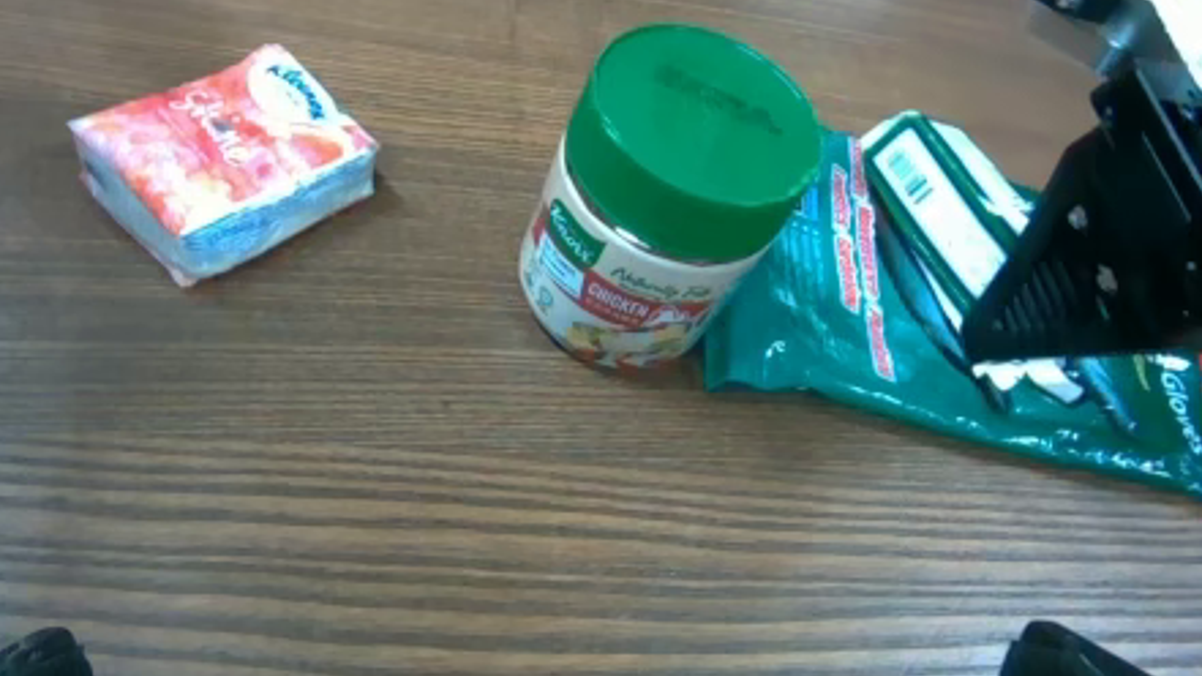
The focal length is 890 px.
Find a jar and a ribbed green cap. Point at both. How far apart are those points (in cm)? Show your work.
Jar: at (680, 178), depth ≈ 21.9 cm
Ribbed green cap: at (693, 126), depth ≈ 22.8 cm
Difference across the image ≈ 1.6 cm
Depth difference = 22.8 - 21.9 = 0.9 cm
Total distance = sqrt(difference across the image^2 + depth difference^2) = sqrt(1.6^2 + 0.9^2) = 1.8 cm
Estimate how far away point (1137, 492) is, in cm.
31.6
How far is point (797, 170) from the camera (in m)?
0.229
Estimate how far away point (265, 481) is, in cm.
23.8
